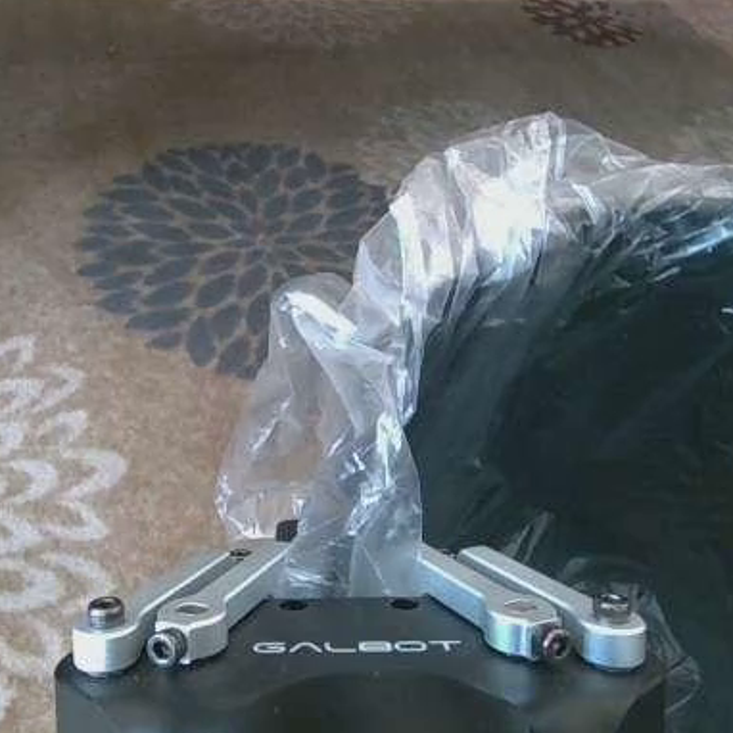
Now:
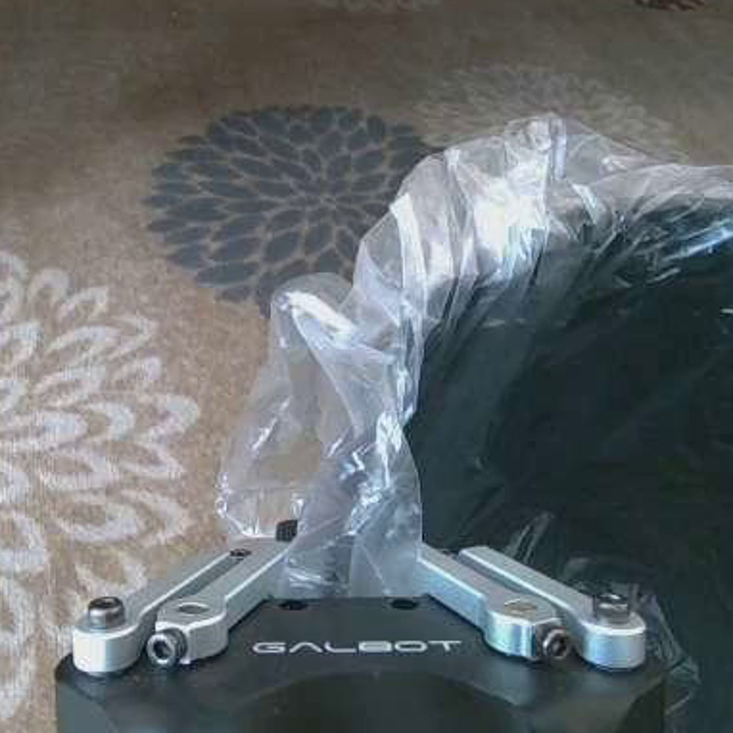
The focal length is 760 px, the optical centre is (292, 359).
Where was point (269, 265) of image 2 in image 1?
[202, 310]
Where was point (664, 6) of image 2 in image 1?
[600, 43]
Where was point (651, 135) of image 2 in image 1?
hidden
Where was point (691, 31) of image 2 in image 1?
[626, 68]
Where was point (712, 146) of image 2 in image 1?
hidden
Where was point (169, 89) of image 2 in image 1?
[104, 126]
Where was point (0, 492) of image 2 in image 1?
out of view
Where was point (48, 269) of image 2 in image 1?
out of view
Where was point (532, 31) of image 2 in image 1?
[471, 67]
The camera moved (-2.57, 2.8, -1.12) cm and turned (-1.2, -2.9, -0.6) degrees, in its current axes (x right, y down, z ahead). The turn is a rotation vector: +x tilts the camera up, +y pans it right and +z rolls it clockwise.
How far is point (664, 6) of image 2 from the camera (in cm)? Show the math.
Match in image 1: (600, 43)
Lens distortion: small
Corrected for the turn = (600, 43) rotated by (1.2, 2.9, 0.6) degrees = (652, 20)
Parallax in y = 20 - 6 = 14 px
Pixels from centre = 20 - 359 = -339 px
Depth = (focal length · move down - pixels from centre · move ahead) / parallax = (760 · 2.8 - (-339) · (-1.12)) / 14 = (2128 - 379.68) / 14 = 1748.32 / 14 = 124.9 cm
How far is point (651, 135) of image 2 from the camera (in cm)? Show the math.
Match in image 1: hidden, so can't triangulate
Depth by eye ≈ 95.7 cm
